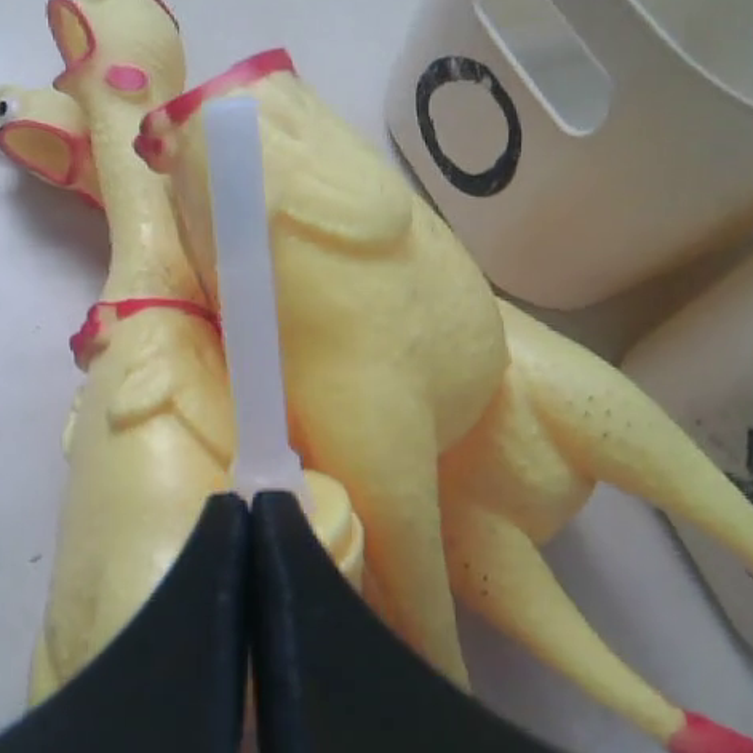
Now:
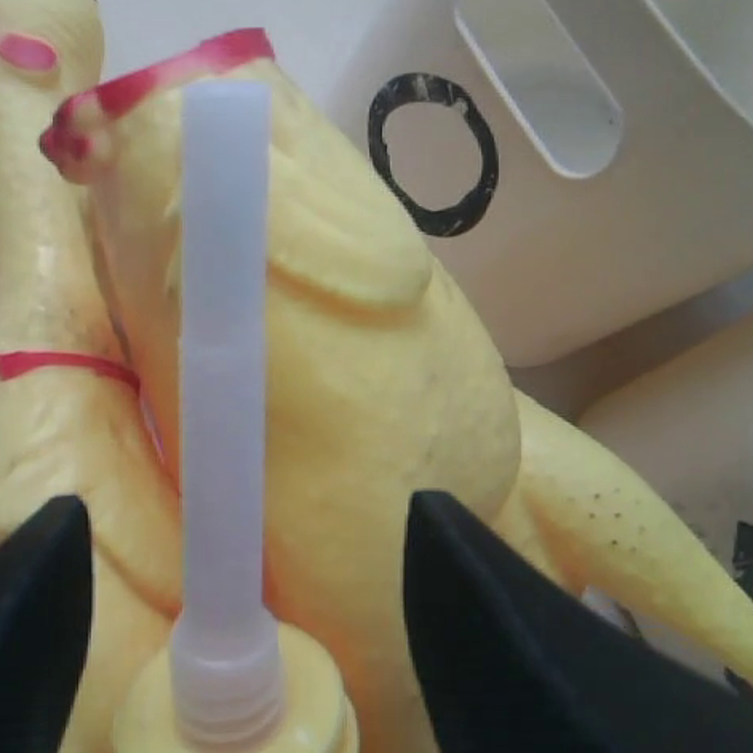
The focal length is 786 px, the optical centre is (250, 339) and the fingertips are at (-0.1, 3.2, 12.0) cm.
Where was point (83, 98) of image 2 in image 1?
[157, 112]
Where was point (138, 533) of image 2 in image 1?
[215, 419]
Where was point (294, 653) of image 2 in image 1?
[317, 483]
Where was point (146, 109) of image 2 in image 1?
[198, 116]
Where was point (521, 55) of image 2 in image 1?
[528, 36]
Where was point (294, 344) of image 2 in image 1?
[308, 273]
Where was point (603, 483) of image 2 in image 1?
[596, 388]
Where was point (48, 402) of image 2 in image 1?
[150, 331]
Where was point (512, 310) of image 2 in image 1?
[549, 258]
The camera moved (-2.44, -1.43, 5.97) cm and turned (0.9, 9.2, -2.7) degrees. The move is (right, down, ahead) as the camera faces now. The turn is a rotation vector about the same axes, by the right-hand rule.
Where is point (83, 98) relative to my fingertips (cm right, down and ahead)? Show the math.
Match in image 1: (157, 112)
Lens distortion: small
With the camera's turn undone = (157, 112) rotated by (-0.9, -9.2, 2.7) degrees = (37, 111)
Shift in x = 37 - 83 = -46 px
Pixels from centre = 37 - 250 = -213 px
Depth = (focal length × move right - pixels from centre × move ahead) / shift = (786 × (-2.44) - (-213) × 5.97) / (-46) = (-1917.84 - (-1271.61)) / (-46) = -646.23 / (-46) = 14.0 cm
Right of the camera = (x - centre x) × depth / focal length = (83 - 250) × 14.0 / 786 = -3.0 cm
Down from the camera = (y - centre y) × depth / focal length = (98 - 339) × 14.0 / 786 = -4.3 cm
From the fingertips = (right, down, depth) - fingertips = (-3.0, -4.3, 14.0) - (-0.1, 3.2, 12.0) = (-2.9, -7.5, 2.0) cm
Between the fingers? no
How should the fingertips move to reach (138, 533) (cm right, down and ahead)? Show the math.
Match in image 1: (215, 419)
Lens distortion: small
With the camera's turn undone = (215, 419) rotated by (-0.9, -9.2, 2.7) degrees = (82, 429)
Shift in y = 429 - 533 = -104 px
Pixels from centre = 429 - 339 = 90 px
Depth = (focal length × move down - pixels from centre × move ahead) / shift = (786 × (-1.43) - 90 × 5.97) / (-104) = (-1123.98 - 537.3) / (-104) = -1661.28 / (-104) = 16.0 cm
Right of the camera = (x - centre x) × depth / focal length = (138 - 250) × 16.0 / 786 = -2.3 cm
Down from the camera = (y - centre y) × depth / focal length = (533 - 339) × 16.0 / 786 = 3.9 cm
From the fingertips = (right, down, depth) - fingertips = (-2.3, 3.9, 16.0) - (-0.1, 3.2, 12.0) = (-2.2, 0.7, 4.0) cm
Between the fingers? no
